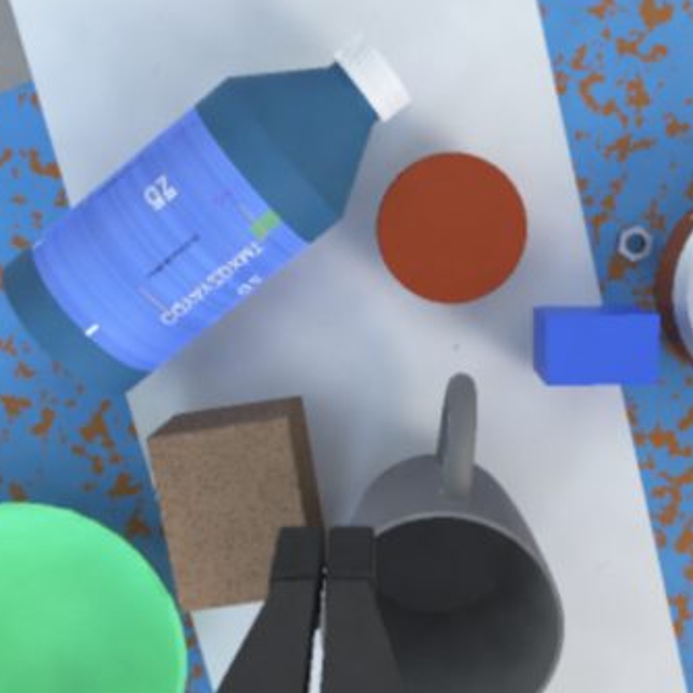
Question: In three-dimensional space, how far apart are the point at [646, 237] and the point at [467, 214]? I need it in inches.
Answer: 3.0

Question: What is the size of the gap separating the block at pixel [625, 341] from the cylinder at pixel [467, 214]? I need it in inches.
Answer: 0.7

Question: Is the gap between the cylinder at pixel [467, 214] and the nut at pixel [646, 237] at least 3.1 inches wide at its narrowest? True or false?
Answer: false

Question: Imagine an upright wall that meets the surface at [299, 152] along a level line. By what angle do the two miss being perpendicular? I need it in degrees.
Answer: 36

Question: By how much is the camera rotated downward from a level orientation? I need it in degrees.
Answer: 80

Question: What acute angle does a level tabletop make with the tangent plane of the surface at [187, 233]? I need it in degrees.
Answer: 10

